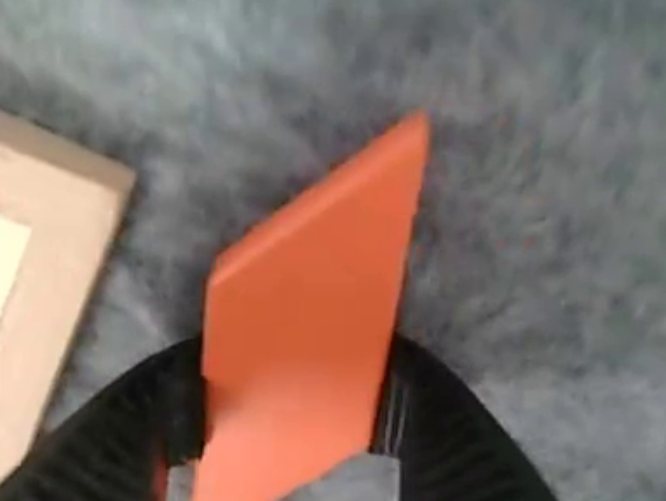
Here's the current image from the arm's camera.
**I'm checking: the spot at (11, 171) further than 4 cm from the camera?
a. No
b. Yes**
b

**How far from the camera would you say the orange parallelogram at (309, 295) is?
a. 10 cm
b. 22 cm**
a

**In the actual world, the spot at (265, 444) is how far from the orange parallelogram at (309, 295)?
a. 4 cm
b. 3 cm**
b

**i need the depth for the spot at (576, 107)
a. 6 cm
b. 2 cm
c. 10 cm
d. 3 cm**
c

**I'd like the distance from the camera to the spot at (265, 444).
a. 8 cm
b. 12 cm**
b

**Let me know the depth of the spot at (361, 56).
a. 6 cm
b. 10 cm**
b

